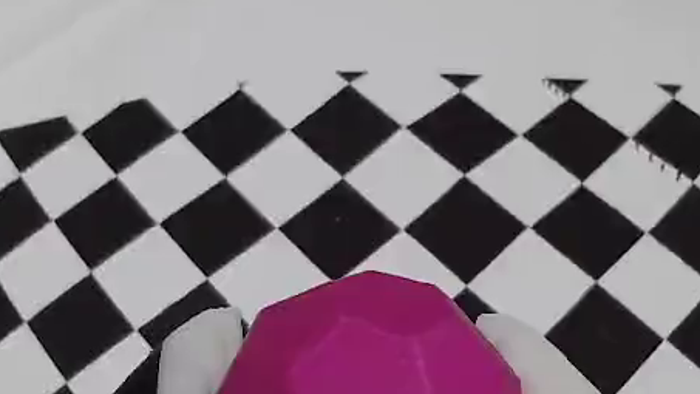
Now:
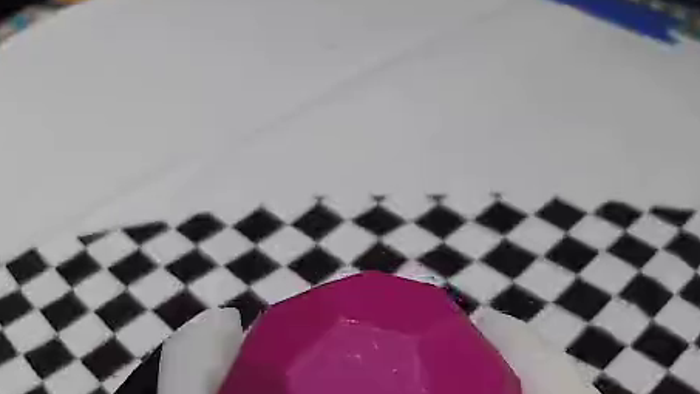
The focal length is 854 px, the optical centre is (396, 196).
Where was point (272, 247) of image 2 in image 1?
[256, 183]
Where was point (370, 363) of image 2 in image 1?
moved
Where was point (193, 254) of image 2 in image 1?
[110, 192]
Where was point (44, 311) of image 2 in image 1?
out of view
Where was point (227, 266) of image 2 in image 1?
[170, 223]
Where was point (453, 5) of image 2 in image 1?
out of view
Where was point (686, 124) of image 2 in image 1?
out of view
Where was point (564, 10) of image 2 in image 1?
out of view
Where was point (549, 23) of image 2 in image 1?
out of view
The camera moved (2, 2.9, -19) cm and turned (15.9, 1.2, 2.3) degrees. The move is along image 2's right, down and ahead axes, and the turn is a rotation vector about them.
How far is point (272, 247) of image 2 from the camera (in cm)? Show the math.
Same point in image 1: (256, 183)
Lens distortion: small
Corrected for the turn = (256, 183) rotated by (-15.9, -1.2, -2.3) degrees = (237, 432)
Shift in y = 432 - 247 = 185 px
Pixels from centre = 432 - 196 = 236 px
Depth = (focal length × move down - pixels from centre × move ahead) / shift = (854 × 2.9 - 236 × (-19)) / 185 = (2476.6 - (-4484)) / 185 = 6960.6 / 185 = 37.6 cm
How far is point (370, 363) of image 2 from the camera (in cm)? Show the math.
Same point in image 1: it moved, so can't triangulate
Depth by eye ≈ 8.4 cm
